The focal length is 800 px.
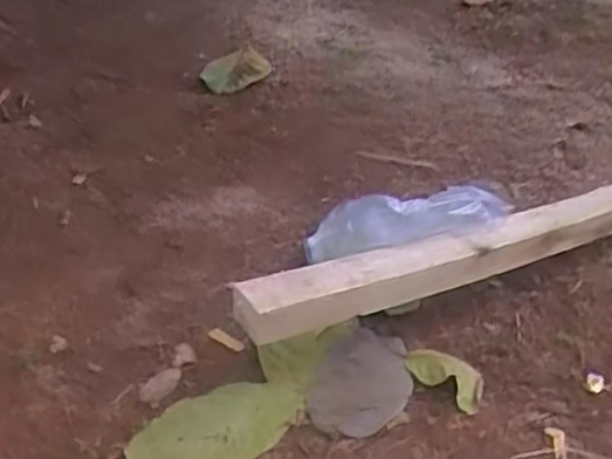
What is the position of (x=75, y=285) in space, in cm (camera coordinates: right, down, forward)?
(-29.6, 7.1, 102.5)

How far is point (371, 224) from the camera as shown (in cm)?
86.1

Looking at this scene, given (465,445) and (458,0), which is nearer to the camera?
(465,445)

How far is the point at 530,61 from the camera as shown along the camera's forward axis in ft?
4.903

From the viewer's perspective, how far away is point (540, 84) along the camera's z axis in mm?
1407

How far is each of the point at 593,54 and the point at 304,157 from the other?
62.2 centimetres

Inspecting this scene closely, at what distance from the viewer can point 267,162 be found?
49.40 inches

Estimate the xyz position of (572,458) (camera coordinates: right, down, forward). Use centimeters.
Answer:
(25.5, 21.9, 76.8)

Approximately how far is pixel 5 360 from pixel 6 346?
0.025m

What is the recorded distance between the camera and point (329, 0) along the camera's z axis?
6.059 feet

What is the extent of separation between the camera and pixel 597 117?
4.326 feet

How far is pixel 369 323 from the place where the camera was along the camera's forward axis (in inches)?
36.71

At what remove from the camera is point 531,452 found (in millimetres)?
777

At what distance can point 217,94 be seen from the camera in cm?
147.0

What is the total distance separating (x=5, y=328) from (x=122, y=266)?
6.57 inches

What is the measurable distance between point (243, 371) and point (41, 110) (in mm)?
831

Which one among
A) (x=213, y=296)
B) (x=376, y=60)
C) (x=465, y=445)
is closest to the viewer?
(x=465, y=445)

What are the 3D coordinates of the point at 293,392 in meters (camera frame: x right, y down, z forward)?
(-0.014, 0.171, 0.840)

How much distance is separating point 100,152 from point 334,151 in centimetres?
37.2

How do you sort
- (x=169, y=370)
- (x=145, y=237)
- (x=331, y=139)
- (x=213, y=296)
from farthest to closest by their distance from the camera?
(x=331, y=139), (x=145, y=237), (x=213, y=296), (x=169, y=370)

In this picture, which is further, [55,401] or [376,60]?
[376,60]

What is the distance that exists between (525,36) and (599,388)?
0.947m

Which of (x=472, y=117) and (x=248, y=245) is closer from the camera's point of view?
(x=248, y=245)
